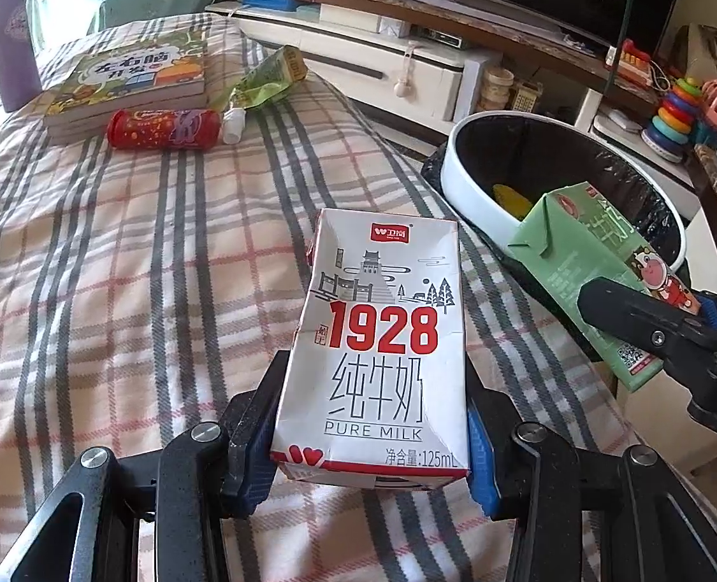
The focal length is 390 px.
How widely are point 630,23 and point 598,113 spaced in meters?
0.307

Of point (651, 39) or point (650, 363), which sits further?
point (651, 39)

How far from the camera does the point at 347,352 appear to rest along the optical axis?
0.103m

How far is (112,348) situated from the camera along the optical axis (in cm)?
15.7

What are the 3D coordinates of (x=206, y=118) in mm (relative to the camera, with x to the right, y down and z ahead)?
(-110, -122, 248)

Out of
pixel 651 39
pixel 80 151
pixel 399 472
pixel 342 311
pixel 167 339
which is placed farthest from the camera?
pixel 651 39

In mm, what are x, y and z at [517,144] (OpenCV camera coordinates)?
(149, -135, 328)

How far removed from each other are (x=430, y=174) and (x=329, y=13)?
1.183 metres

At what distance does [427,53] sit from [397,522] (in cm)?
118.7

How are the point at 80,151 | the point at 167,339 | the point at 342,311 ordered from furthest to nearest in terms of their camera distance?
the point at 80,151 > the point at 167,339 > the point at 342,311

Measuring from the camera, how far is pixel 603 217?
0.145 meters

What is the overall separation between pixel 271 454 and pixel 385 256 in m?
0.068

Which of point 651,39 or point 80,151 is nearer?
point 80,151

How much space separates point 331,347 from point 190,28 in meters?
0.571

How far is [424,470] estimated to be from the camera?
0.082 m

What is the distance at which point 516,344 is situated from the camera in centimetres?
18.3

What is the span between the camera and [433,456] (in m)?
0.084

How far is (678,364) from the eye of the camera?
0.303 ft

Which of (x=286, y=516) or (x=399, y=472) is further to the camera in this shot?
(x=286, y=516)

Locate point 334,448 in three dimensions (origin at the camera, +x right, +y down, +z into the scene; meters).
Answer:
(-0.005, 0.036, 0.085)

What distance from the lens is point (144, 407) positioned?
14.6 cm

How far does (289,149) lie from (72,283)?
0.172 metres

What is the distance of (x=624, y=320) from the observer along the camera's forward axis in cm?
11.6
